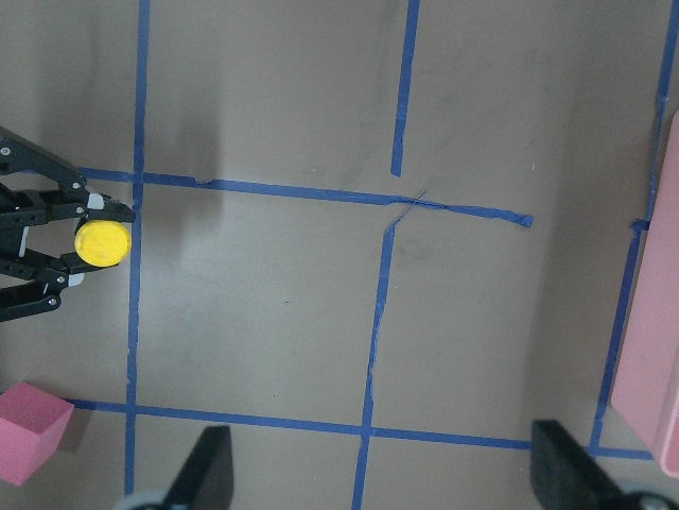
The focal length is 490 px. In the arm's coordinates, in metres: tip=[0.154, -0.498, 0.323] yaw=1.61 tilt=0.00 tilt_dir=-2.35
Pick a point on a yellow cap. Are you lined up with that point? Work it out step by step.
Yellow cap: at (102, 241)
Spot straight below the gripper: (357, 282)
Error right in the image: about -0.191 m
Error up in the image: about 0.053 m
Image right, in the arm's axes = (cos(yaw), sin(yaw)) = (cos(1.61), sin(1.61)) = (-0.039, 0.999)
Image up, in the arm's axes = (-sin(yaw), cos(yaw)) = (-0.999, -0.039)
Move = error right * image right + error up * image up = -0.191 * (-0.039, 0.999) + 0.053 * (-0.999, -0.039) = (-0.045, -0.193) m
Goal = tip + move = (0.154, -0.498) + (-0.045, -0.193) = (0.109, -0.691) m
Distance to move = sqrt((-0.045)^2 + (-0.193)^2) = 0.198 m
Lined up (within 0.02 m)? 0.198 >= 0.02, so no
